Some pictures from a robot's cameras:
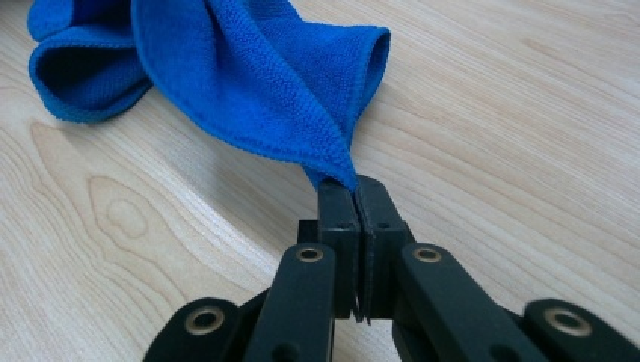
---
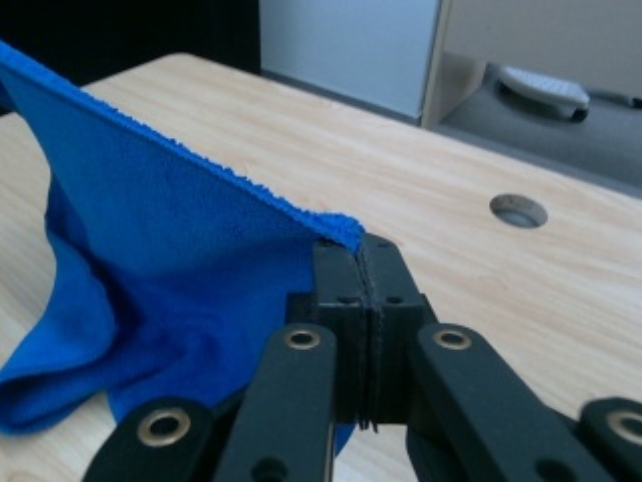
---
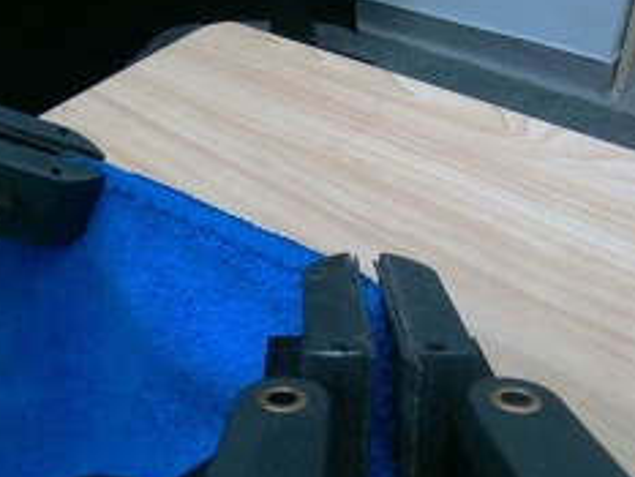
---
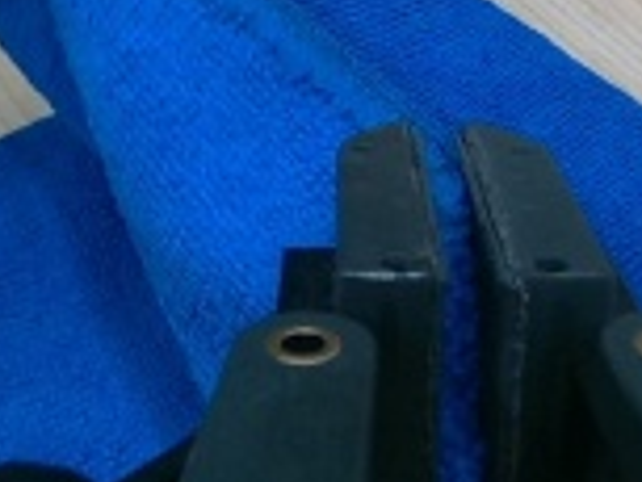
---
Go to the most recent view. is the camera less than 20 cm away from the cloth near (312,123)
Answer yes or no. Yes.
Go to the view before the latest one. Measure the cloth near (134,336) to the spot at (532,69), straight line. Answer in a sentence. It's about 151.0 cm.
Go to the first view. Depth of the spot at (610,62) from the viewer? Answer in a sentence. I'd say 18.8 cm.
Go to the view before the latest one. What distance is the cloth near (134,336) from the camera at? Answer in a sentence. It's about 14.1 cm away.
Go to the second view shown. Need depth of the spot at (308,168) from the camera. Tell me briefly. 43.9 cm, roughly.
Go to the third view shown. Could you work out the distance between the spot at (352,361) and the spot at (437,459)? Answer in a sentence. I'd say 1.9 cm.
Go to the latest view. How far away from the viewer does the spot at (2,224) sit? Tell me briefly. Depth: 19.7 cm.
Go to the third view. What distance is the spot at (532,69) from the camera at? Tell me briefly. Roughly 147.0 cm from the viewpoint.
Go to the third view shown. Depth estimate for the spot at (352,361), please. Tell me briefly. Estimated at 6.6 cm.
